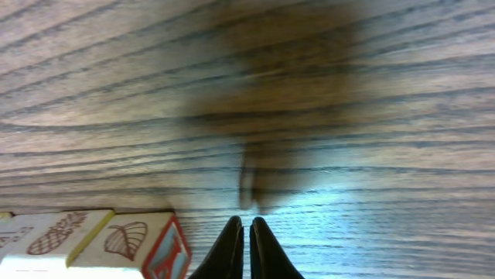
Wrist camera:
The fingertips will meet the tree-print block seen at (138,249) after a gripper-frame move of 0.039 m to the left, 0.004 m down and 0.005 m back.
The fingertips will meet the pineapple block seen at (45,254) after a gripper-frame move of 0.075 m to the left, 0.008 m down and 0.005 m back.
